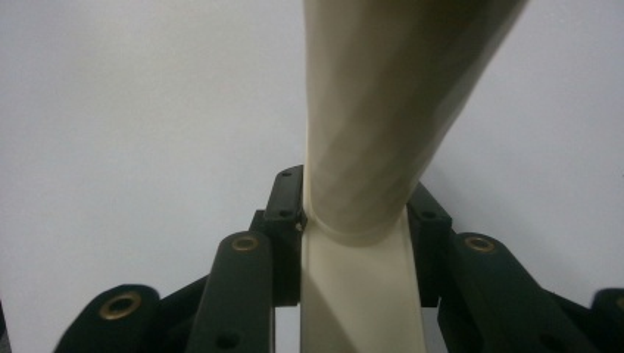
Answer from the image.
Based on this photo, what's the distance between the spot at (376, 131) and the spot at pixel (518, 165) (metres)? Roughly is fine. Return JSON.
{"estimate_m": 0.18}
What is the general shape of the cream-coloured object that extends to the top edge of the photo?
Roughly cylindrical or tapered
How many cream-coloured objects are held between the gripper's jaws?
One
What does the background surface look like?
A plain, pale grey-white surface
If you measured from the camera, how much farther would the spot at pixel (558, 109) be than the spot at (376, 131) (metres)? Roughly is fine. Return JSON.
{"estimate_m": 0.16}
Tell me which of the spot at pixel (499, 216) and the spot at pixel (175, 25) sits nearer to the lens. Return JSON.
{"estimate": "spot at pixel (499, 216)"}
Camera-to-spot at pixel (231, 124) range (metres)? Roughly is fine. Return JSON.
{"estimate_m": 0.22}
